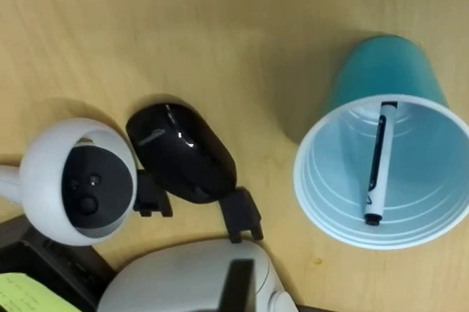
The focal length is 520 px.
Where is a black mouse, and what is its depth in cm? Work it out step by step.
Position in the image: (187, 161)
Opposite edges: (146, 107), (216, 200)
Span in pixels = sqrt((216 - 146)**2 + (200 - 107)**2) = 116 px
Physical span ~ 8.7 cm
Distance from the camera = focal length * physical span / span in pixels = 520 * 8.7 / 116 = 39.0 cm
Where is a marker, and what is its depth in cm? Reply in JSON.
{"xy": [377, 187], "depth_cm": 30.7}
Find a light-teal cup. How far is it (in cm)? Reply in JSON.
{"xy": [437, 168], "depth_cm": 30.2}
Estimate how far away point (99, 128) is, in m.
0.370
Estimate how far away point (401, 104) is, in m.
0.338
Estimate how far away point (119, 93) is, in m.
0.382
